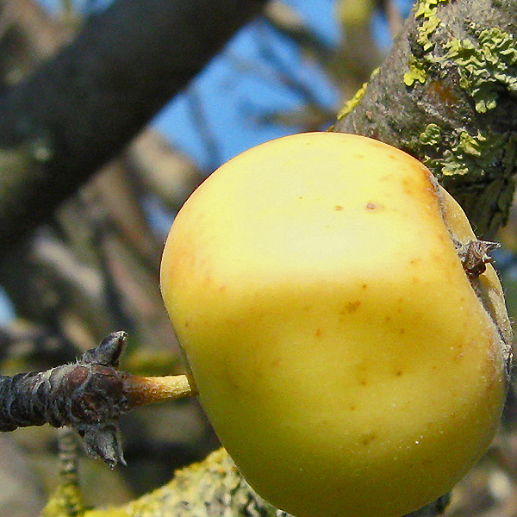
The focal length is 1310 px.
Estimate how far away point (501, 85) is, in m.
0.183
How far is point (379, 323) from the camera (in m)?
0.164
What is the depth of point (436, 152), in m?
0.190
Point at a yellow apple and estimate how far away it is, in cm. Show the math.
Location: (337, 326)
Endpoints: (264, 143), (413, 508)
Size in the image = sqrt((413 - 264)^2 + (508 - 143)^2) = 394 px
Actual size ≈ 5.0 cm
Depth = focal length * actual size / size in the image = 1310 * 5.0 / 394 = 16.6 cm
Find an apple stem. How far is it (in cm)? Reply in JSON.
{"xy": [155, 389], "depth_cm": 16.5}
